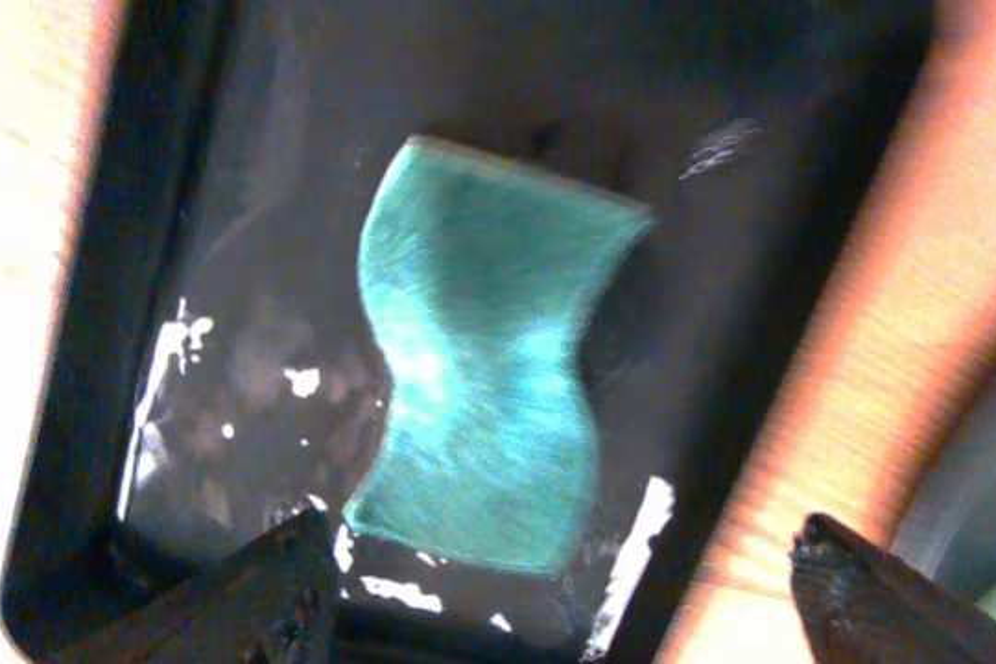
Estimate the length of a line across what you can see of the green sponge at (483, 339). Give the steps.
Actual size ≈ 11.3 cm
Opposite edges: (438, 554), (520, 164)
Apparent size = √((520 - 438)² + (554 - 164)²) = 399 px
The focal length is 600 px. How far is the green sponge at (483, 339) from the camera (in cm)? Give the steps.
Depth = focal length × actual size / apparent size = 600 × 11.3 / 399 = 17.0 cm
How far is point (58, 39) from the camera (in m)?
0.163
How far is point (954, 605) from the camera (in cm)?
6.5
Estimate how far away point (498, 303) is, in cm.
16.4
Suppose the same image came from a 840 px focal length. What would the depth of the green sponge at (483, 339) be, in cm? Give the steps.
Depth = focal length × actual size / apparent size = 840 × 11.3 / 399 = 23.8 cm
